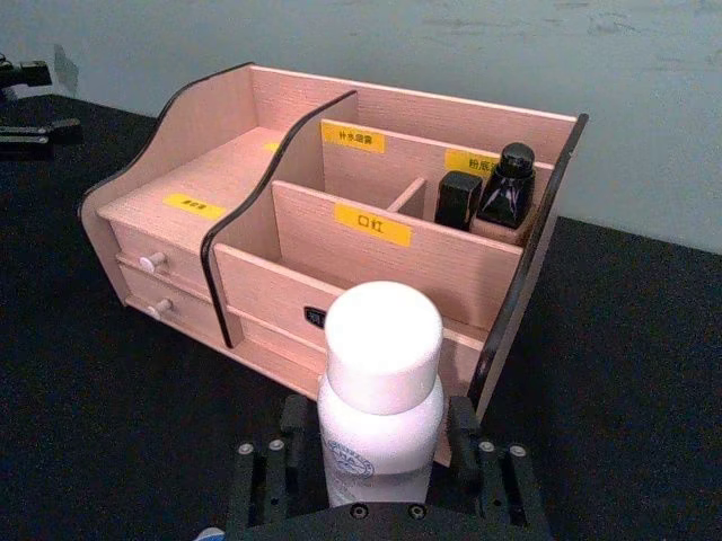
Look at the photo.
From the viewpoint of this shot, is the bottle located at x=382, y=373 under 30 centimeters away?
yes
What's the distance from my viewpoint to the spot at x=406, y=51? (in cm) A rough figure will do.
43
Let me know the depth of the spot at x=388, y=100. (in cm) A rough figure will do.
33
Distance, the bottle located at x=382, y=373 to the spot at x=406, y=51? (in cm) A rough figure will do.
39
